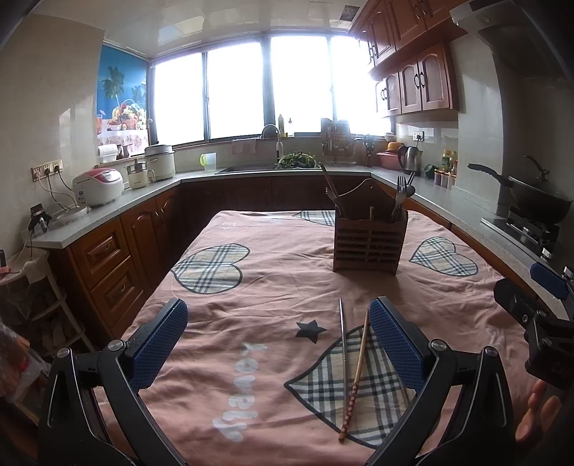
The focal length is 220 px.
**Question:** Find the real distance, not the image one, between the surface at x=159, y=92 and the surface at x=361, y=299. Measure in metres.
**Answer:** 2.809m

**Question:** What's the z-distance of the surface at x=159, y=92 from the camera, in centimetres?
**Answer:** 192.0cm

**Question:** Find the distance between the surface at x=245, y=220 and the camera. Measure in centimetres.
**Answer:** 74.5cm

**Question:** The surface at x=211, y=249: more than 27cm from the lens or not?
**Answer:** yep

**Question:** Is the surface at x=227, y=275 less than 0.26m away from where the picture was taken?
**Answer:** nope

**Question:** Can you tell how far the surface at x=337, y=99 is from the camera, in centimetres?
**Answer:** 191.2cm

